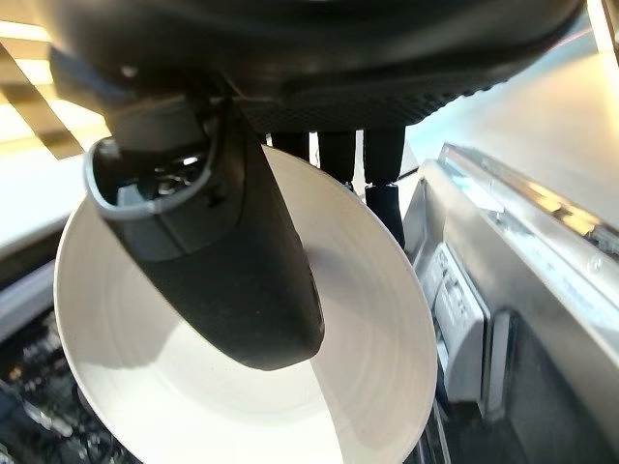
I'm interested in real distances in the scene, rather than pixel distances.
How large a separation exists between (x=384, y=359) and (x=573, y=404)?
0.117 metres

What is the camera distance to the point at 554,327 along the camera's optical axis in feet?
0.577

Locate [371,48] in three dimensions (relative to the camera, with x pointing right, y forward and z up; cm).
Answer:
(1.0, 4.6, 3.0)

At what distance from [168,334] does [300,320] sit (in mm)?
117

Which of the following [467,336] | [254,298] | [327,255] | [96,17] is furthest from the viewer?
[467,336]

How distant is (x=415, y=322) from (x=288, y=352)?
5.1 cm

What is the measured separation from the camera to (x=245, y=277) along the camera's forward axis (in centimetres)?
6.3

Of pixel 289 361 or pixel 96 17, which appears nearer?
pixel 96 17

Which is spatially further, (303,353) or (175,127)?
(303,353)

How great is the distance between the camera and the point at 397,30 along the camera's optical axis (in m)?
0.043

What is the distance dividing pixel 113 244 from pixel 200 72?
126mm

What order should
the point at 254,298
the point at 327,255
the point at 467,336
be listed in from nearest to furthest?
the point at 254,298 → the point at 327,255 → the point at 467,336

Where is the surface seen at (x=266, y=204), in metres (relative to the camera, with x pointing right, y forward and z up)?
(-0.009, 0.062, 0.008)

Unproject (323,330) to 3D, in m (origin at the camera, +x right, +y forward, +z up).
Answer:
(0.005, 0.104, -0.031)

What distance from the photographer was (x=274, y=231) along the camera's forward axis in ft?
0.212

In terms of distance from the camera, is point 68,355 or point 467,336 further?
point 467,336

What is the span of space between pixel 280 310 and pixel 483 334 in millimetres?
237

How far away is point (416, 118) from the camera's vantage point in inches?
3.10

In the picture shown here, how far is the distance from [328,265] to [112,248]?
10.6 centimetres

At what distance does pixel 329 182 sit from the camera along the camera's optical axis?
0.096m

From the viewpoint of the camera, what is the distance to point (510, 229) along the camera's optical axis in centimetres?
24.2

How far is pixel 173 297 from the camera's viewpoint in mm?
64

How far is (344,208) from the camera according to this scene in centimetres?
10.0
